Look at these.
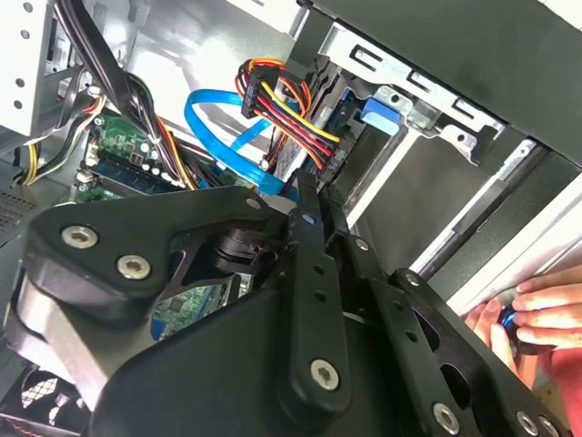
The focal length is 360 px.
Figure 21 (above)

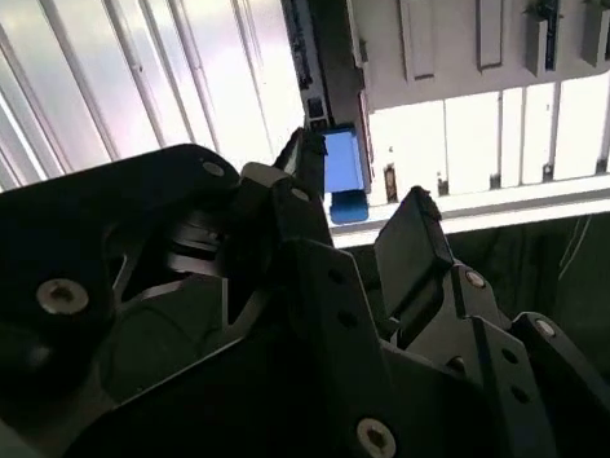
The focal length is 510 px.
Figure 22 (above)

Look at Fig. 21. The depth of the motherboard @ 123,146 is 32 cm.
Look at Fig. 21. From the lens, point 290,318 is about 8 cm away.
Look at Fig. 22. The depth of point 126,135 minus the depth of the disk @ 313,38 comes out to 20 cm.
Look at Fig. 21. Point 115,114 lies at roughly 31 cm from the camera.
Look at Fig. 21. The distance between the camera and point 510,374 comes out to 9 cm.
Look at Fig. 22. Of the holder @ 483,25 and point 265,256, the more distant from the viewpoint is the holder @ 483,25.
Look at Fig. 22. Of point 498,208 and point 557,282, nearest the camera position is point 498,208.
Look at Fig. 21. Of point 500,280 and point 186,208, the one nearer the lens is point 186,208.
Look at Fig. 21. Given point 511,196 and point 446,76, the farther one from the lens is point 511,196.
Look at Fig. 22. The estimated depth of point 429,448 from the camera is 8 cm.
